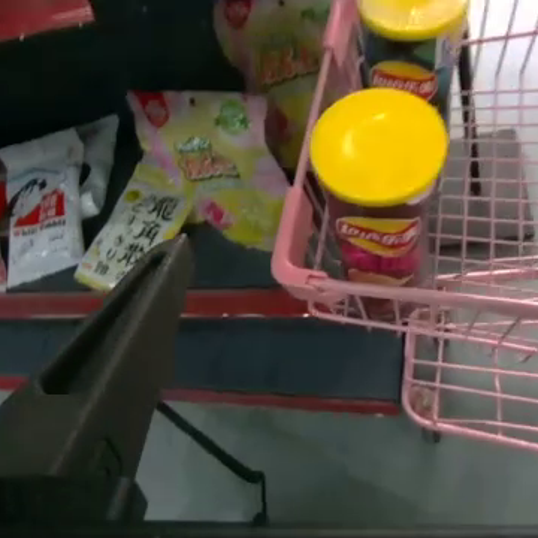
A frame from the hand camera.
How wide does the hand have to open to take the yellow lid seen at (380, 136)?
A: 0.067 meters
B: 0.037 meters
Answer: A: 0.067 meters
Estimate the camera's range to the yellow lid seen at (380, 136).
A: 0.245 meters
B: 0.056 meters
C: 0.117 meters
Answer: A: 0.245 meters
